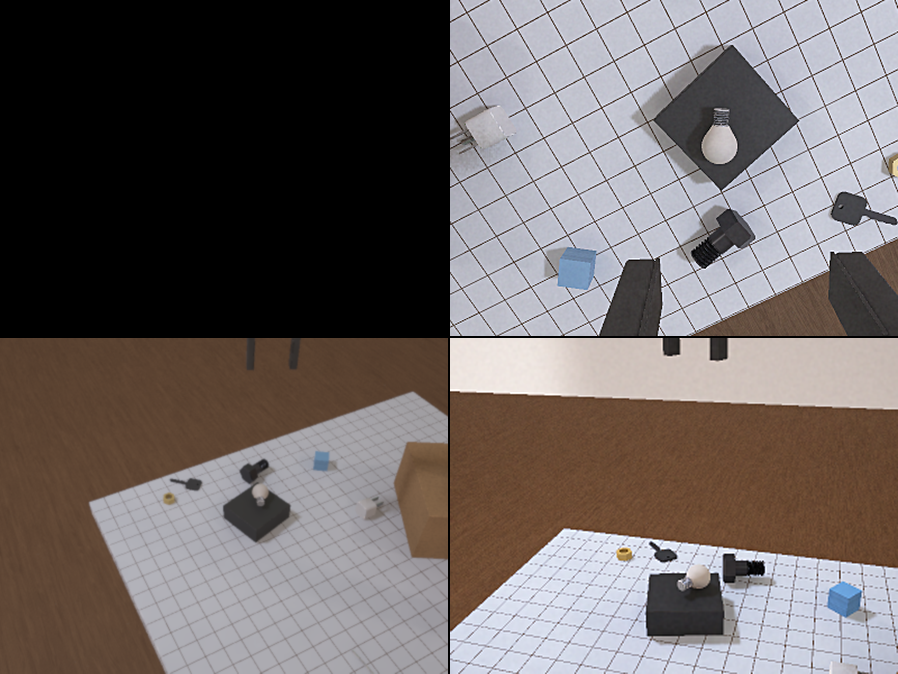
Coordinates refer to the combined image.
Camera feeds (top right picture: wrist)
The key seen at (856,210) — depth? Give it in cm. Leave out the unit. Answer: 41.0
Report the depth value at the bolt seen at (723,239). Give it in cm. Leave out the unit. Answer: 40.0
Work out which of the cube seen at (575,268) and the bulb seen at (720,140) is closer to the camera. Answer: bulb
